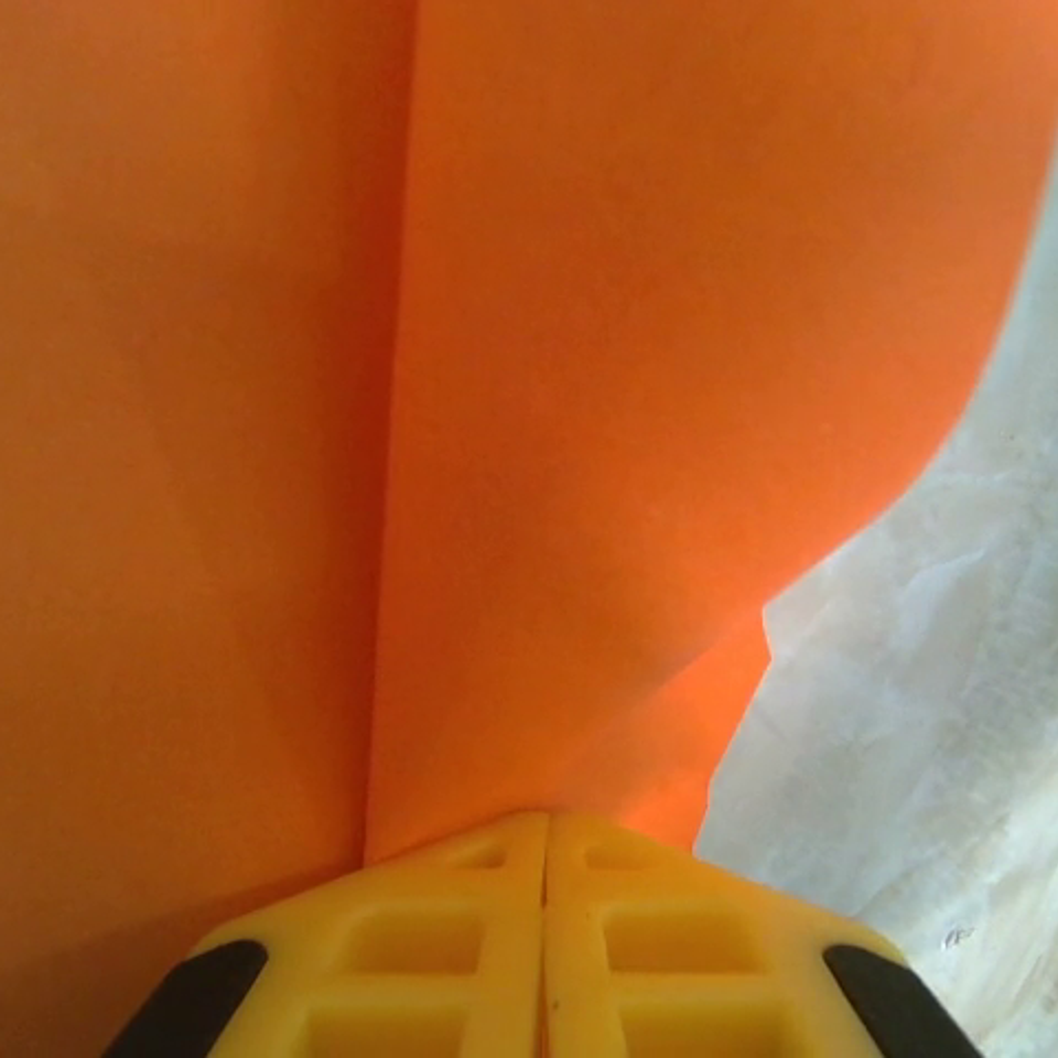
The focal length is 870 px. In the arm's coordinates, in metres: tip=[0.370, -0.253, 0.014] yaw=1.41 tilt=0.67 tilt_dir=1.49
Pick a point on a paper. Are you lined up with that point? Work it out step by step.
Paper: at (574, 397)
Where the gripper would land if it went straight down: (544, 853)
Gap right in the image ≈ 0.003 m
Gap up in the image ≈ 0.050 m
Image right, in the arm's axes = (cos(yaw), sin(yaw)) = (cos(1.41), sin(1.41)) = (0.160, 0.987)
Image up, in the arm's axes = (-sin(yaw), cos(yaw)) = (-0.987, 0.160)
Move = gap right × image right + gap up × image up = 0.003 × (0.160, 0.987) + 0.050 × (-0.987, 0.160) = (-0.049, 0.011) m
Target = tip + move = (0.370, -0.253) + (-0.049, 0.011) = (0.321, -0.242) m
Distance to move = √((-0.049)² + 0.011²) = 0.050 m
Lined up (within 0.02 m)? 0.050 ≥ 0.02, so no
